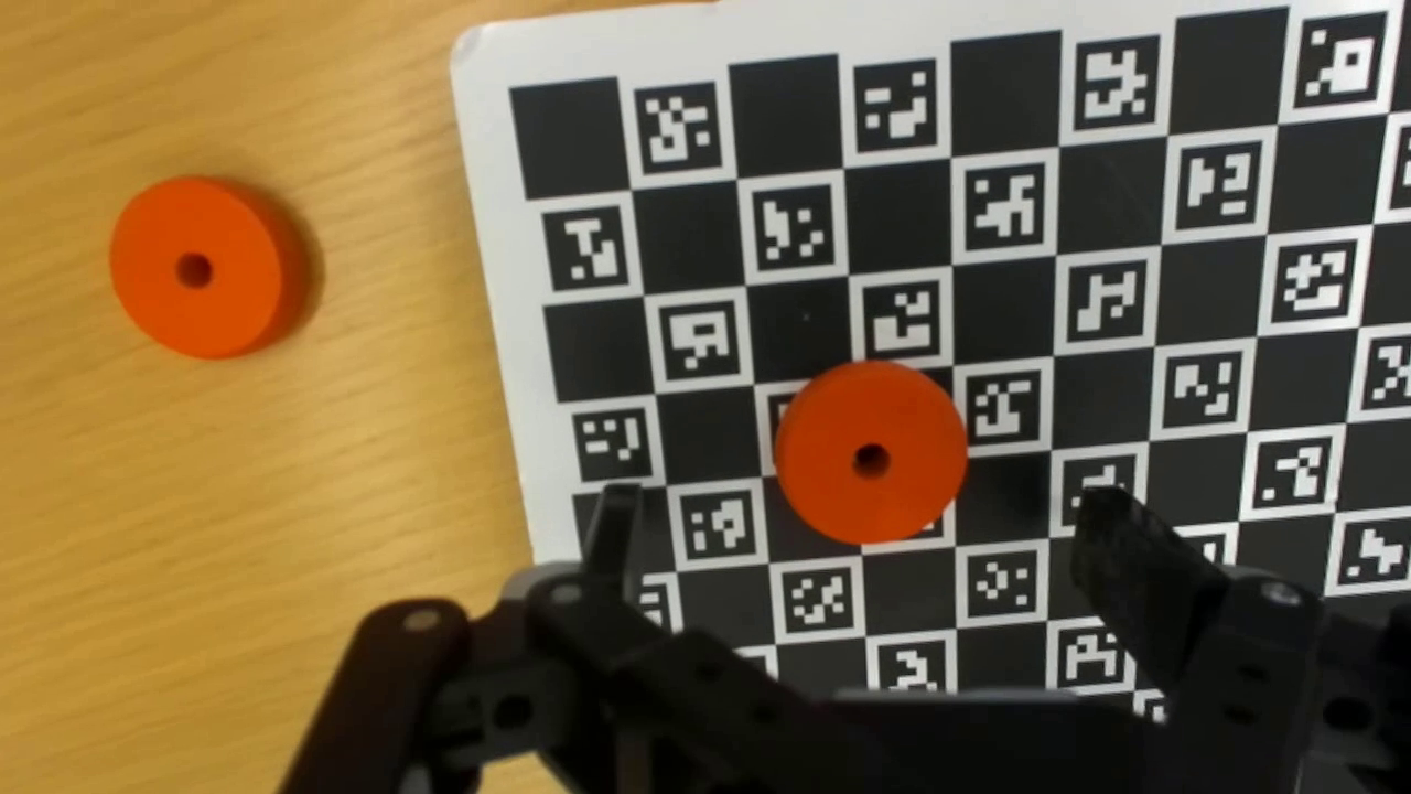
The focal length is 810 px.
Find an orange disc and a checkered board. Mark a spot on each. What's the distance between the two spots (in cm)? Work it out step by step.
Orange disc: at (869, 444), depth ≈ 15.8 cm
Checkered board: at (1036, 196), depth ≈ 15.3 cm
Gap across the image ≈ 5.7 cm
Depth gap = 15.8 − 15.3 = 0.5 cm
Distance = √(gap across the image² + depth gap²) = √(5.7² + 0.5²) = 5.7 cm
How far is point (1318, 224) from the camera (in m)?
0.155
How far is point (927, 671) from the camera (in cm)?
18.3
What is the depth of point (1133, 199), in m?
0.153
